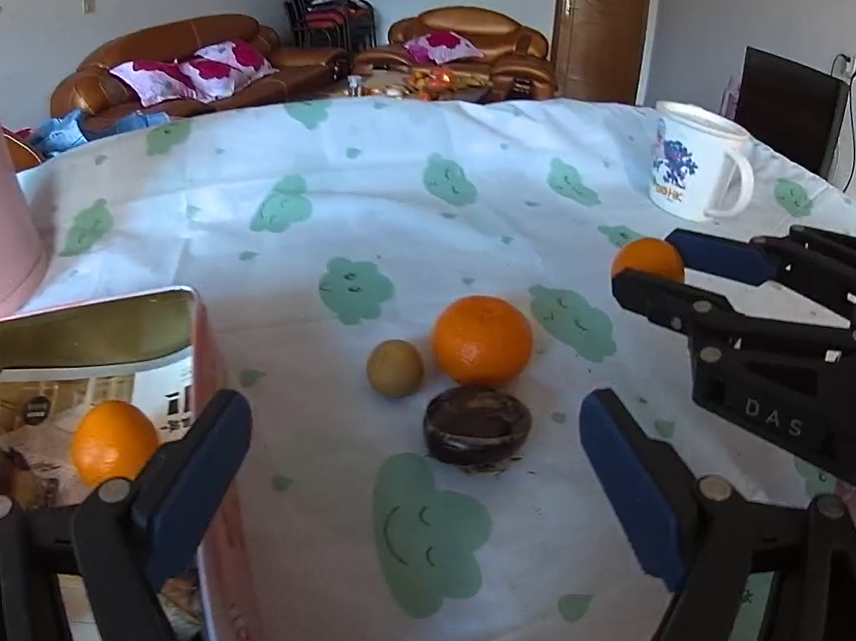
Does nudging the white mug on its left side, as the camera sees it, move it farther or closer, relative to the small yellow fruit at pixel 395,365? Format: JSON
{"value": "farther"}

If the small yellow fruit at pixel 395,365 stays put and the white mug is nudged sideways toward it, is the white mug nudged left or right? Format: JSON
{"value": "left"}

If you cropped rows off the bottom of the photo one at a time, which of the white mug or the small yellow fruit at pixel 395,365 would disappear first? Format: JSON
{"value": "the small yellow fruit"}

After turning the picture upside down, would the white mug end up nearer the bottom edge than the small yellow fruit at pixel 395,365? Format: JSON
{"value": "yes"}

